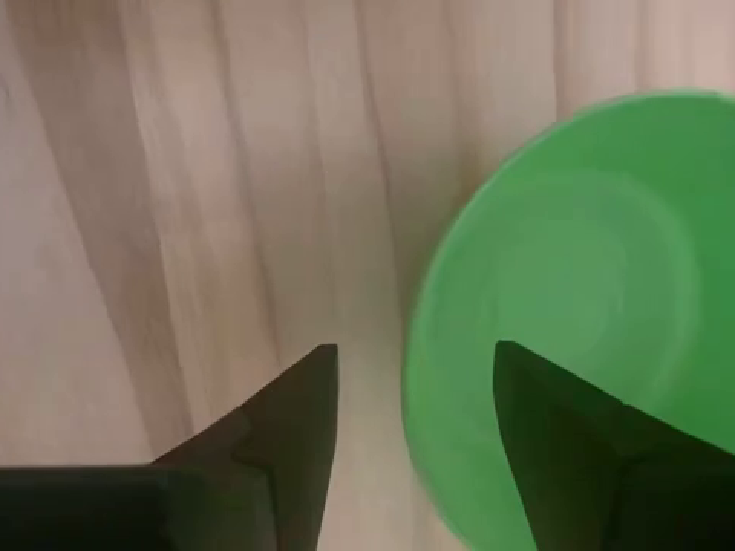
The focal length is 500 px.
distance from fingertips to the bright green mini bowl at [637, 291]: 8.5 cm.
